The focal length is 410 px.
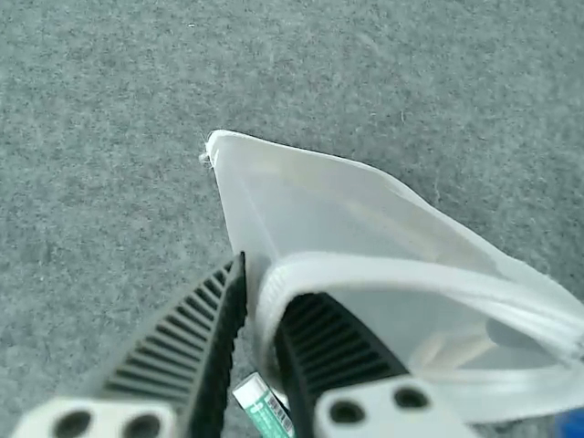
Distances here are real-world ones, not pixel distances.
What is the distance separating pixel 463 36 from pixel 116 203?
11.15 inches

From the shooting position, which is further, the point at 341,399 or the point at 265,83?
the point at 265,83

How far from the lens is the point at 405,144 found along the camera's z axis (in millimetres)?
297

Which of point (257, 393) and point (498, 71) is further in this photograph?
point (498, 71)

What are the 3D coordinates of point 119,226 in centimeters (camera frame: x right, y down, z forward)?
(-11.2, 0.3, 26.9)

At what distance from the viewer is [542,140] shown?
0.31 m

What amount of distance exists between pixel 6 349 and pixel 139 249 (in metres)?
0.10

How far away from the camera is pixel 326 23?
0.31 meters

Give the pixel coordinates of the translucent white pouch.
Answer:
(365, 229)

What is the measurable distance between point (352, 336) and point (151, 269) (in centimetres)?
20.1

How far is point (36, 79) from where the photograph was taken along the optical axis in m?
0.28

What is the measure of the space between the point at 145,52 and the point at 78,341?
0.655ft

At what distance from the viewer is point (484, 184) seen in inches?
11.66

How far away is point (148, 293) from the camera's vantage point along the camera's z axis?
26.3cm

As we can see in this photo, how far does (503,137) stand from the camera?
304mm

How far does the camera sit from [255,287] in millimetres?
129

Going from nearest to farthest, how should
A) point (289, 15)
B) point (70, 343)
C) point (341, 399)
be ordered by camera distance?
point (341, 399) < point (70, 343) < point (289, 15)

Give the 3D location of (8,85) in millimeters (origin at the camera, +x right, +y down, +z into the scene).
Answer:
(-193, -93, 281)
